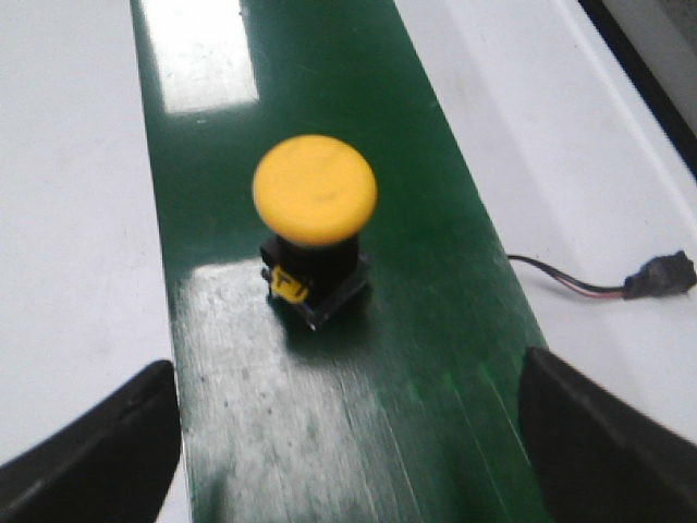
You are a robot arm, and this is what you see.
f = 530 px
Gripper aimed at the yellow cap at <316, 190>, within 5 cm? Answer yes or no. Yes.
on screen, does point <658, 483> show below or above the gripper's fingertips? Below.
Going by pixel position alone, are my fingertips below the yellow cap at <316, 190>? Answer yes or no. Yes.
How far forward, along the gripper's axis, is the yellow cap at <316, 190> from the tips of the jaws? 48 mm.
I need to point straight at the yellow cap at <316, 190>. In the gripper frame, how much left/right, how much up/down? Left: 11 mm, up: 34 mm.
